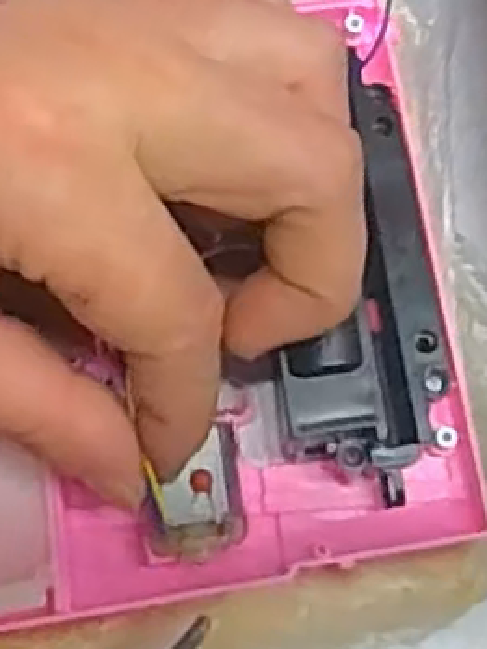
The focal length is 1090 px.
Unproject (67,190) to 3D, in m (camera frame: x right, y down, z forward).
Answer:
(-0.028, -0.022, 0.175)

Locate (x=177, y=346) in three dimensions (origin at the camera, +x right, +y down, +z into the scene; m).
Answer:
(-0.011, 0.004, 0.191)

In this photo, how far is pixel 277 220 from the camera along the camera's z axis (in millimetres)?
191

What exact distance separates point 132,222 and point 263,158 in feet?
0.08

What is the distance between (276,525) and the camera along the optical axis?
24.4 centimetres

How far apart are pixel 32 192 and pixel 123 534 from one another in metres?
0.10

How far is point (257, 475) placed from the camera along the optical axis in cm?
24.5

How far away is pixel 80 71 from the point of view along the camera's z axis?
0.576 feet

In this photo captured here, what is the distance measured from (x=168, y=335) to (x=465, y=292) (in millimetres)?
94

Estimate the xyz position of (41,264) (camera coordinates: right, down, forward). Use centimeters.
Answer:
(-3.3, -1.0, 17.8)

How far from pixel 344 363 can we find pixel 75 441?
0.05 meters

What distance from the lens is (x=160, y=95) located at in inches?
7.20

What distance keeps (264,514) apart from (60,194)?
0.10 m

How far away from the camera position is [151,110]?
182 millimetres

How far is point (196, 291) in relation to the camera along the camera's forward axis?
192mm

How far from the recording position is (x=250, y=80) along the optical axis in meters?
0.19

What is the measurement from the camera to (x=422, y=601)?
0.24m
